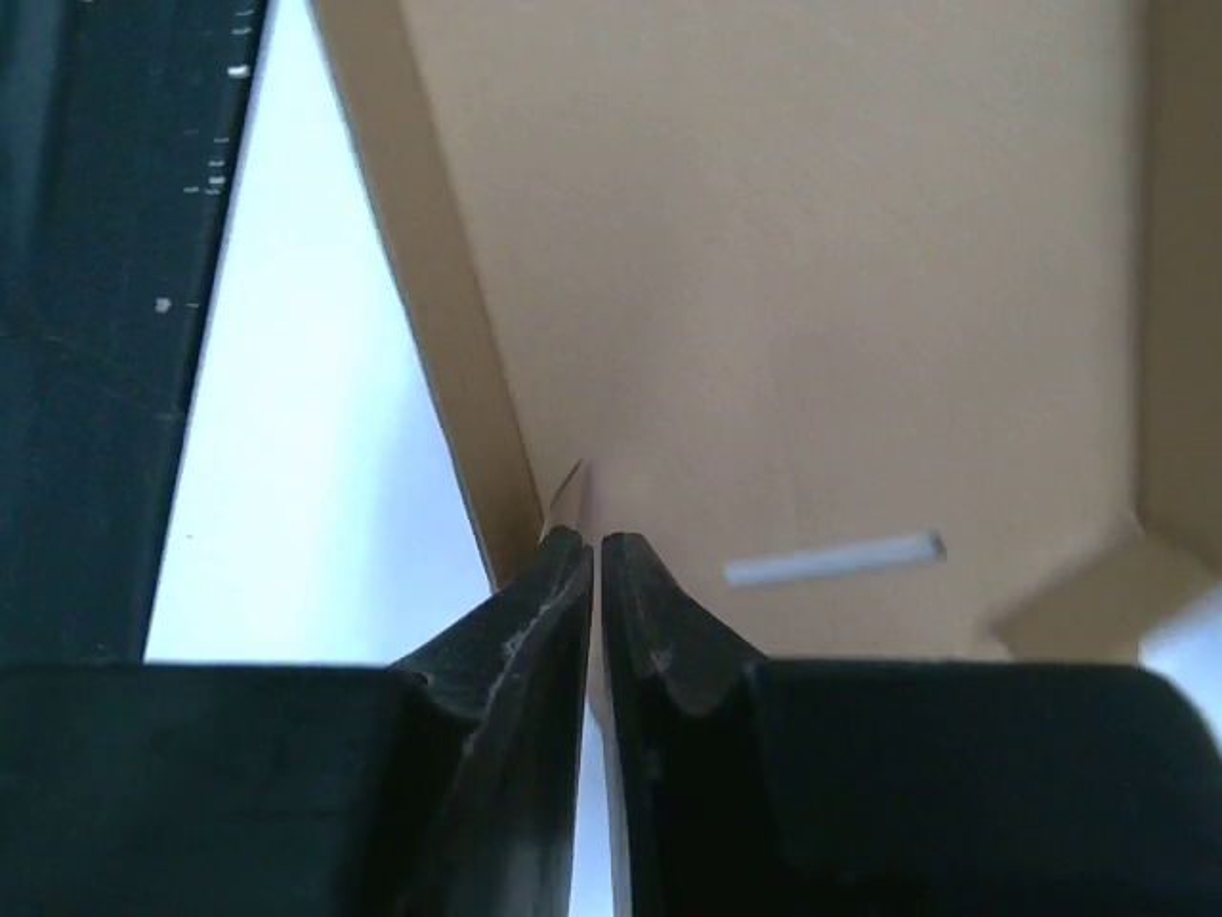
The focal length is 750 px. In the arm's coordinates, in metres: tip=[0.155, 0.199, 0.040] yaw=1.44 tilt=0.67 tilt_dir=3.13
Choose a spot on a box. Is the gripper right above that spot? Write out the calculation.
Box: at (837, 272)
Where the gripper would land: (607, 505)
Error right in the image ≈ 0.049 m
Error up in the image ≈ 0.054 m
Image right, in the arm's axes = (cos(yaw), sin(yaw)) = (cos(1.44), sin(1.44)) = (0.130, 0.991)
Image up, in the arm's axes = (-sin(yaw), cos(yaw)) = (-0.991, 0.130)
Move = error right × image right + error up × image up = 0.049 × (0.130, 0.991) + 0.054 × (-0.991, 0.130) = (-0.047, 0.056) m
Target = tip + move = (0.155, 0.199) + (-0.047, 0.056) = (0.108, 0.255) m
Distance to move = √((-0.047)² + 0.056²) = 0.073 m
Lined up (within 0.02 m)? 0.073 ≥ 0.02, so no
